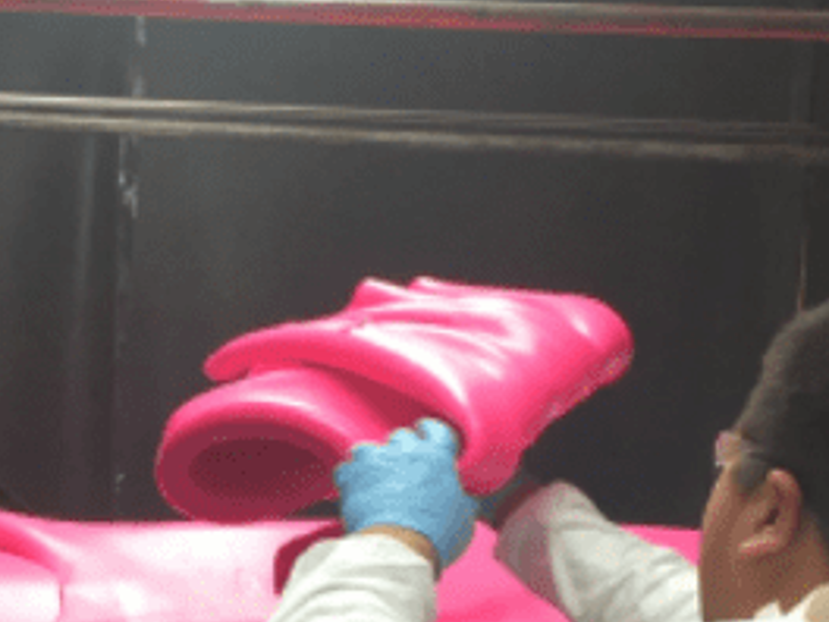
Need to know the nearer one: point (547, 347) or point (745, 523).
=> Should be point (745, 523).
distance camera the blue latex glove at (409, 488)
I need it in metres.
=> Its depth is about 1.80 metres.
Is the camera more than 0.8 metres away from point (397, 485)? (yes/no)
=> Yes.
